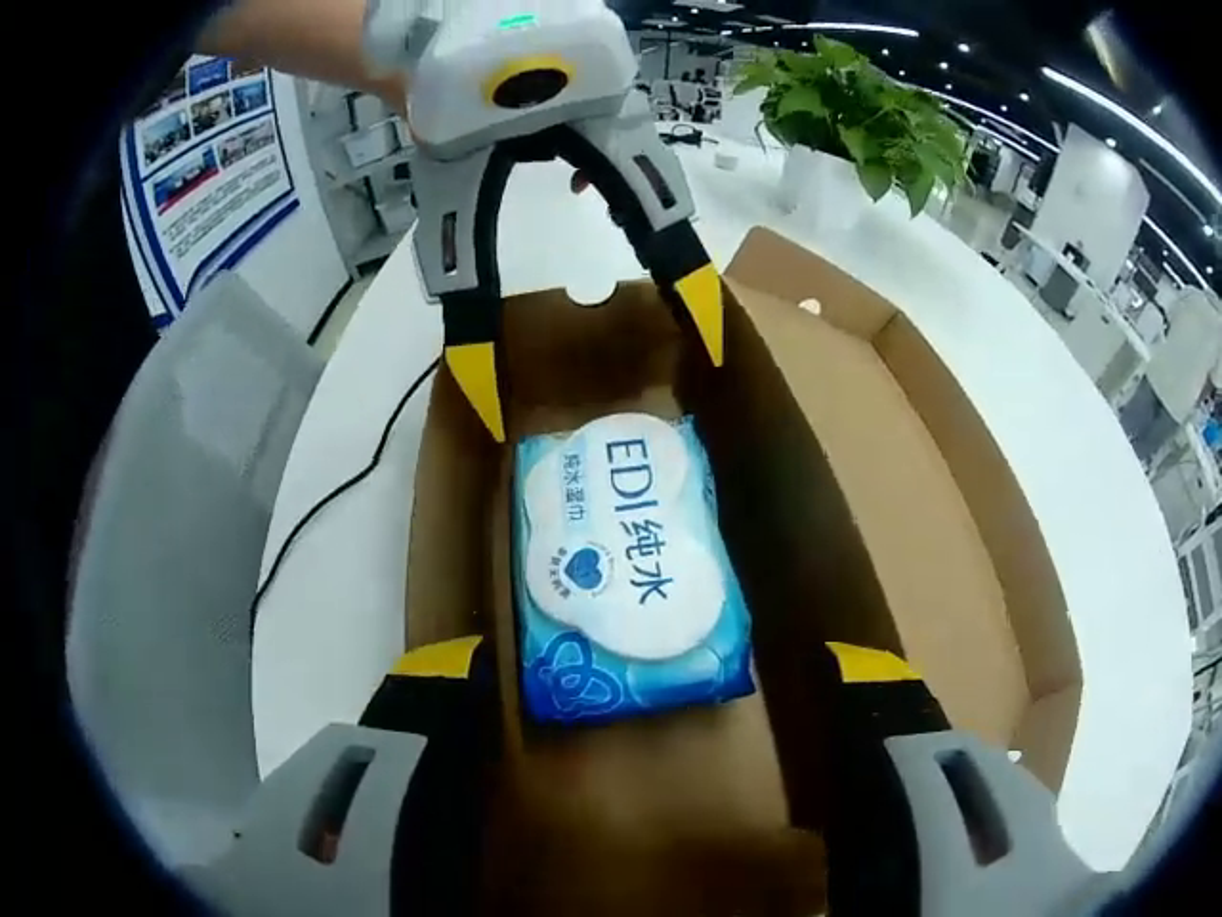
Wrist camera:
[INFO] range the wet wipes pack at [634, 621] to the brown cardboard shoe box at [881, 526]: 10 centimeters
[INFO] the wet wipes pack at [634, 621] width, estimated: 8 centimeters
